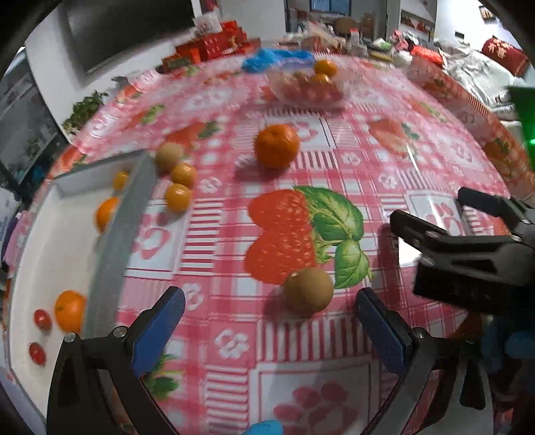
the small orange @ column 277, row 142 how wide
A) 7.9 centimetres
B) 3.8 centimetres
B) 3.8 centimetres

Which has the lower depth value, the tangerine @ column 106, row 209 or the kiwi @ column 307, row 289?
A) the tangerine
B) the kiwi
B) the kiwi

how far between the kiwi @ column 307, row 289 and the tangerine @ column 106, row 209
A) 8.3 centimetres
B) 2.3 centimetres
C) 4.3 centimetres
D) 15.8 centimetres
D) 15.8 centimetres

